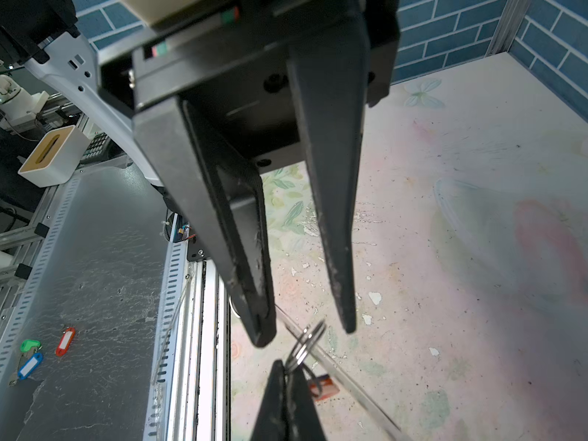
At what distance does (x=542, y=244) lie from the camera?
0.399 metres

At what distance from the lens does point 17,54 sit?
0.836 ft

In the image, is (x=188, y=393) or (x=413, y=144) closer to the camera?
(x=188, y=393)

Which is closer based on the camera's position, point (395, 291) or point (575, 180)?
point (395, 291)

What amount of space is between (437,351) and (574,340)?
16.7cm

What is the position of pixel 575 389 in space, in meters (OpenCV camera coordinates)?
(0.342, 0.192, 0.308)

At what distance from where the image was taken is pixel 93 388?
40.5 cm

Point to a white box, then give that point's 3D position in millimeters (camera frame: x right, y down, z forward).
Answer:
[50, 171], at (-699, -130, 688)

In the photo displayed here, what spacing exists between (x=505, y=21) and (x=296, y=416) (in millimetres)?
889

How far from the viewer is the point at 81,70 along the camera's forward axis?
303 mm

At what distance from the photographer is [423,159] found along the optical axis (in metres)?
0.521

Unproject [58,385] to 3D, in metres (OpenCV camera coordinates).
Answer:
(-0.427, 0.279, 0.419)

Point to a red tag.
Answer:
(326,385)

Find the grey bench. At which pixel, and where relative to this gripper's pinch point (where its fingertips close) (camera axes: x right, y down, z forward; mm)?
[96,248], offset (-464, 8, 474)

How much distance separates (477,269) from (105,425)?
634 mm

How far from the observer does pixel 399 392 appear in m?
0.335

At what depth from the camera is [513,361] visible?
13.06 inches

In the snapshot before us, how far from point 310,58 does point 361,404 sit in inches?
15.46

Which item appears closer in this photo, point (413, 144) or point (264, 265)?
point (264, 265)

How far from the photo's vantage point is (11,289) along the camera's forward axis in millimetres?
554
